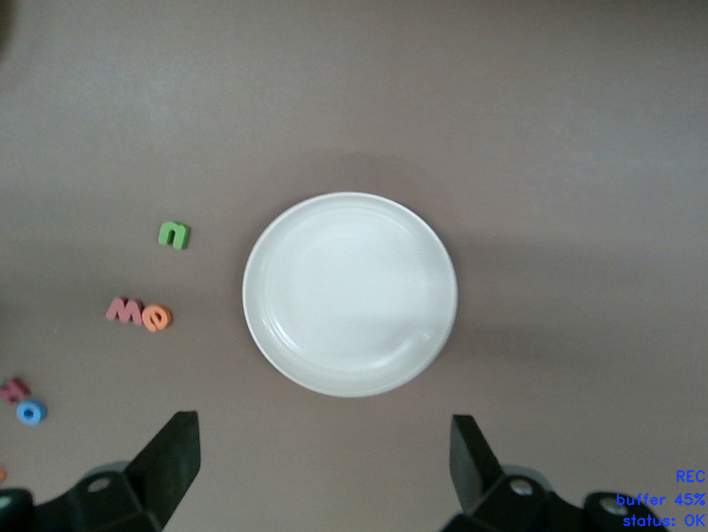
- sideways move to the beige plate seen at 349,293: 0.2 inches to the right
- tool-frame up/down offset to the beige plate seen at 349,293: 0.2 inches up
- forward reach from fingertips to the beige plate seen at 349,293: 10.2 inches
